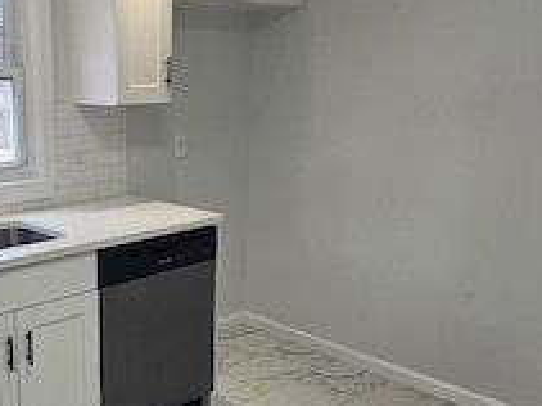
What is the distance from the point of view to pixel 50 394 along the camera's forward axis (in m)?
2.32

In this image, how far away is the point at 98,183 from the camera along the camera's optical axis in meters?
3.14

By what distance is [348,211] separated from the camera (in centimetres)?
363

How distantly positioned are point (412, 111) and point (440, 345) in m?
1.12

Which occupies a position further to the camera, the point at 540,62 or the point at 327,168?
the point at 327,168

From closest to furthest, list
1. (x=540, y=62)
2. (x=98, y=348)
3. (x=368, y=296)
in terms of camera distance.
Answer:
(x=98, y=348)
(x=540, y=62)
(x=368, y=296)

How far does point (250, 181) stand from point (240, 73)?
632mm

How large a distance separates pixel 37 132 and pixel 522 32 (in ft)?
6.77

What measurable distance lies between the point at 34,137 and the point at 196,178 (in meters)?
1.08

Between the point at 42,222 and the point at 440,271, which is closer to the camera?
the point at 42,222

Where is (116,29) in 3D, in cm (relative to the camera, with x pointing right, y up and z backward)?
(-65, 72, -272)

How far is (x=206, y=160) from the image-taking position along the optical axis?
3769 millimetres

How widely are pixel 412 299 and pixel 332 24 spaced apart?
143cm

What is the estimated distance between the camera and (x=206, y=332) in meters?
2.89

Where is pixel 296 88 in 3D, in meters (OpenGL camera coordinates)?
(0.10, 0.61, -3.72)

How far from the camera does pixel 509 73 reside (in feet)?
9.93

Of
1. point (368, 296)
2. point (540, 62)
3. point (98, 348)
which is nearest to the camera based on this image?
point (98, 348)

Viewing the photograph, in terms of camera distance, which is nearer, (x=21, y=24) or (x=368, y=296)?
(x=21, y=24)

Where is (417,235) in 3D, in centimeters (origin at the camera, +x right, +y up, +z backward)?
(66, -16, -339)

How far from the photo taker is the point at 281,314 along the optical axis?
401 centimetres

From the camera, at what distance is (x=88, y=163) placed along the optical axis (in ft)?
10.1

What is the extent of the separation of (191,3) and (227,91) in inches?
22.1

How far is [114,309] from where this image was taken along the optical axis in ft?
8.19
